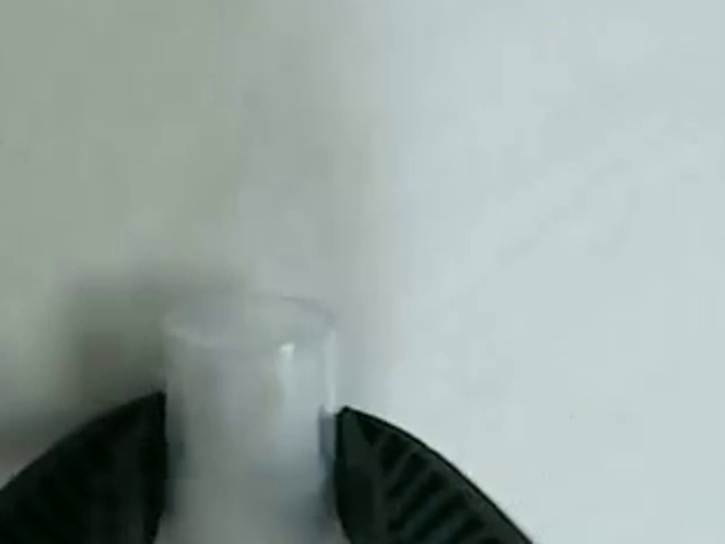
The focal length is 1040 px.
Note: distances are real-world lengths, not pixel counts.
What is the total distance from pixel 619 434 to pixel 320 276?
58mm

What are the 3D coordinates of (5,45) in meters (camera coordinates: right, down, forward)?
(-0.041, -0.026, 0.120)

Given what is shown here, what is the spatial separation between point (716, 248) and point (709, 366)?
19 millimetres

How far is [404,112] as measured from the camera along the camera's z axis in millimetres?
139

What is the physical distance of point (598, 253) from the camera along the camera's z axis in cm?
15.6

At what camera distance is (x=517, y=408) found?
0.16 meters

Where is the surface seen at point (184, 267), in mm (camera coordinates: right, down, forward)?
(-23, -1, 135)

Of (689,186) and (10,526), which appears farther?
(689,186)

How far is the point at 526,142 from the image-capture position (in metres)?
0.15

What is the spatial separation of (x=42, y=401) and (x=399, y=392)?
5.0 centimetres

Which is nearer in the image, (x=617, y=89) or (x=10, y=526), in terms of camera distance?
(x=10, y=526)

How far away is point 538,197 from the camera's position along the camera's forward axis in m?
0.15

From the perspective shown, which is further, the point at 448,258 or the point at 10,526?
the point at 448,258

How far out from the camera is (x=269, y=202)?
0.14m

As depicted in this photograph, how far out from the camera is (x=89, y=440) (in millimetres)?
120

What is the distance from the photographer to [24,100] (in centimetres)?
12.3

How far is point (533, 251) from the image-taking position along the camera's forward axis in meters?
0.15

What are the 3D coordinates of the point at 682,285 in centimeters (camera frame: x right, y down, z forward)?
(4.8, 0.2, 16.2)

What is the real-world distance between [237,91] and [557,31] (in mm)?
45

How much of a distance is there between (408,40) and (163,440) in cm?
6.0
